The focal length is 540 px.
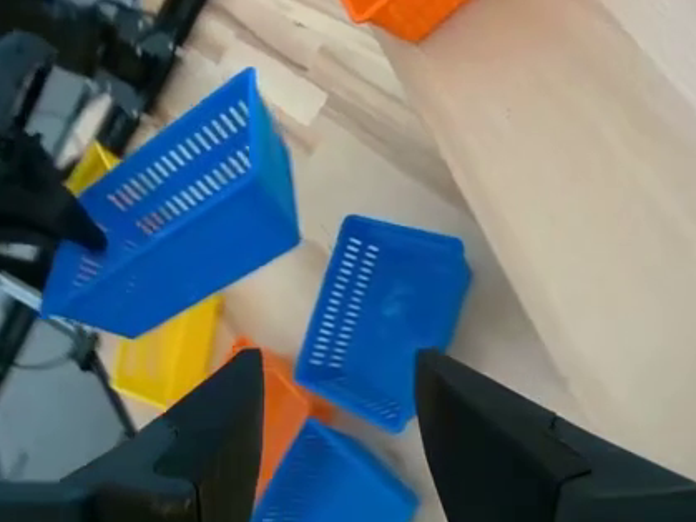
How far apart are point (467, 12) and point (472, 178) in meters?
0.105

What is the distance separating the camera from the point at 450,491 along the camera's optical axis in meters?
0.089

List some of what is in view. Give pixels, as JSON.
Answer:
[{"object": "blue basket", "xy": [175, 223]}]

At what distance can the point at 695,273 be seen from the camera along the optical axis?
24.9cm

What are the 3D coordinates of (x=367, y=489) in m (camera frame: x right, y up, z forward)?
(0.017, -0.199, 0.466)

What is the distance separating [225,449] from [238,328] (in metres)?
0.538

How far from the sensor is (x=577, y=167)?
28.6cm

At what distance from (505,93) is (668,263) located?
125mm

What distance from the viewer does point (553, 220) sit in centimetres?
28.6

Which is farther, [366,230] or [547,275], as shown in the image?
[366,230]

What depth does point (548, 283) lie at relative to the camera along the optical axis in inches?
11.05

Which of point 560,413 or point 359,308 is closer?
point 560,413

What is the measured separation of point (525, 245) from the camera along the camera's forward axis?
291 millimetres

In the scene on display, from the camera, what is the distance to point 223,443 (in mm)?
65

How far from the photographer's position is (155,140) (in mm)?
327

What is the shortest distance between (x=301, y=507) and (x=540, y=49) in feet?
1.358

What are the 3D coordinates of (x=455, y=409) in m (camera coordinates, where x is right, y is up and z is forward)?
(0.017, -0.024, 0.087)

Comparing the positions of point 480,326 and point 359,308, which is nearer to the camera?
point 480,326
